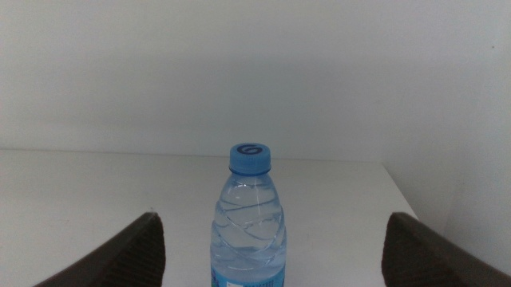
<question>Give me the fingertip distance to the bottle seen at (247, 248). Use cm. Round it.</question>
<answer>16 cm</answer>
